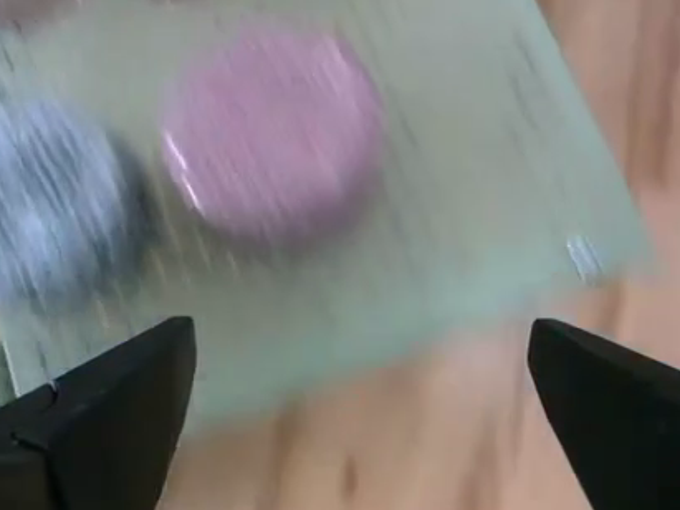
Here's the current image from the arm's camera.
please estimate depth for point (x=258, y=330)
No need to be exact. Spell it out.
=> One hundred seventy-seven millimetres
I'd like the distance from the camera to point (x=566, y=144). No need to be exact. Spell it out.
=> One hundred eighty-six millimetres
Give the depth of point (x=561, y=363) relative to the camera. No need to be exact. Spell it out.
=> Ninety-eight millimetres
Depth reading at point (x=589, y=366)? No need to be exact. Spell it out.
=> Eighty-nine millimetres
